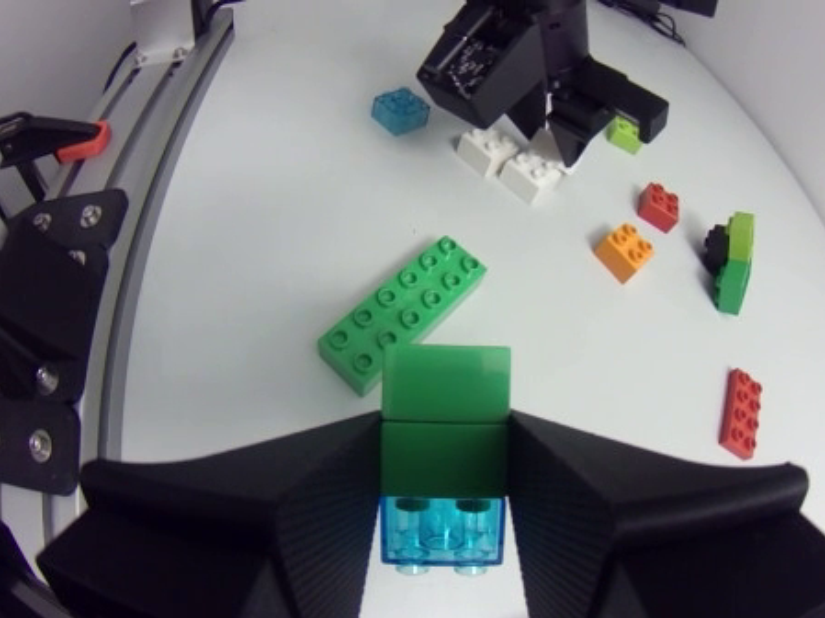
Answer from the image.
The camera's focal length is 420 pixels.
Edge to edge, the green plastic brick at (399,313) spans 33 mm.
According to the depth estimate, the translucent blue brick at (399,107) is 282 mm from the camera.
